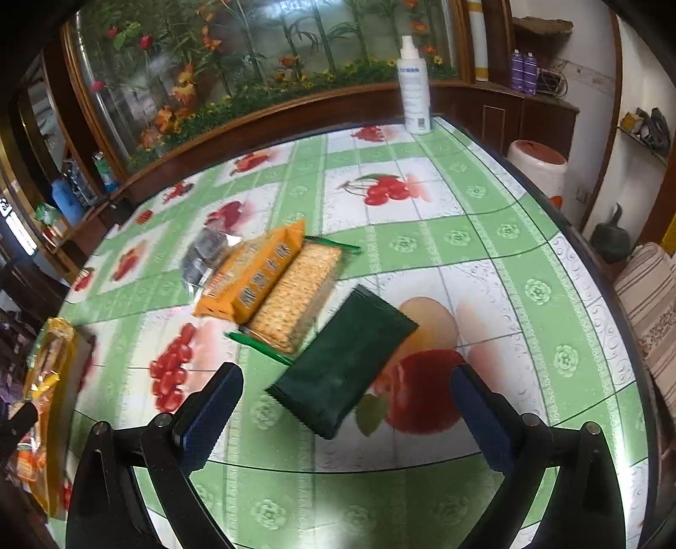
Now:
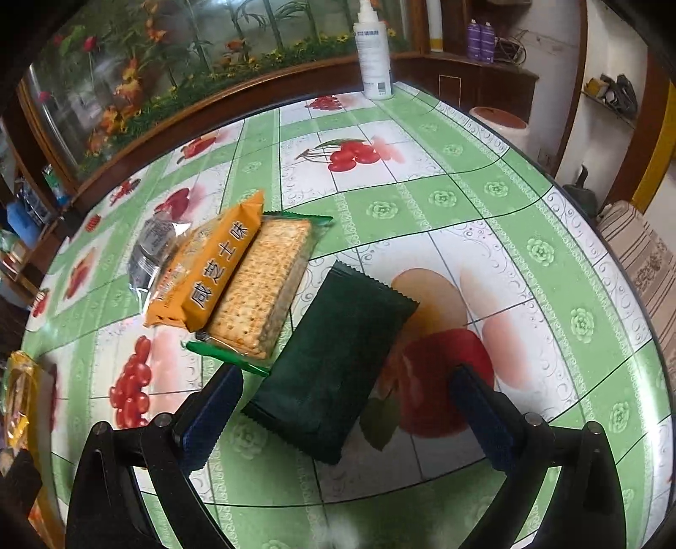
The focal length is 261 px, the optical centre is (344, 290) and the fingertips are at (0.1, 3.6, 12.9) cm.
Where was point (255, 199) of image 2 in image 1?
[298, 225]
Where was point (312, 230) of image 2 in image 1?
[342, 256]
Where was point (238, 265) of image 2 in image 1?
[279, 278]
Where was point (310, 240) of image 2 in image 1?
[339, 265]
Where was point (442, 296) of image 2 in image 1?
[439, 321]
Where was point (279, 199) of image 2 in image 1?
[319, 225]
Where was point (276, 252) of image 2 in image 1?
[311, 271]
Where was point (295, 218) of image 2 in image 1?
[329, 244]
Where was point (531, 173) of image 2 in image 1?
[542, 217]
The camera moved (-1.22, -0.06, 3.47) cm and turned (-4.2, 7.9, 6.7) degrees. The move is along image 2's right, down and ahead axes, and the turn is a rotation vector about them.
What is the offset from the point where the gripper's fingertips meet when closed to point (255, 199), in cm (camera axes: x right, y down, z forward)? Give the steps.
In image 1: (298, 225)
Lens distortion: too large to triangulate
Estimated depth ≈ 14.5 cm
Right of the camera ≈ -5.4 cm
Down from the camera ≈ -5.5 cm
Offset = (right, down, depth) - fingertips = (-5.4, -5.5, 14.5) - (0.1, 3.6, 12.9) = (-5.5, -9.1, 1.6) cm
Between the fingers? no
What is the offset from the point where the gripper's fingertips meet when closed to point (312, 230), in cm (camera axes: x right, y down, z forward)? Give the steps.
In image 1: (342, 256)
Lens distortion: too large to triangulate
Estimated depth ≈ 15.3 cm
Right of the camera = (x - centre x) × depth / focal length = (312 - 344) × 15.3 / 261 = -1.9 cm
Down from the camera = (y - centre y) × depth / focal length = (230 - 290) × 15.3 / 261 = -3.5 cm
Offset = (right, down, depth) - fingertips = (-1.9, -3.5, 15.3) - (0.1, 3.6, 12.9) = (-2.0, -7.1, 2.4) cm
Between the fingers? no
